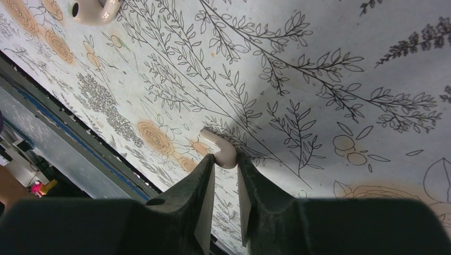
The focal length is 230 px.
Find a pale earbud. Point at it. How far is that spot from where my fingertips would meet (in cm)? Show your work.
Where the fingertips would meet: at (226, 158), depth: about 14.9 cm
Pale earbud: at (91, 14), depth: about 12.0 cm
Forward = object depth - fingertip depth = 12.0 - 14.9 = -2.9 cm
Right of the fingertips: about -7.1 cm
Down from the fingertips: about -7.9 cm
Total distance = sqrt(forward^2 + right^2 + down^2) = sqrt((-2.9)^2 + (-7.1)^2 + (-7.9)^2) = 11.0 cm
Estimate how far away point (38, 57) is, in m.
0.220
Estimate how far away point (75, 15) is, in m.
0.118
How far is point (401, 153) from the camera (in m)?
0.092
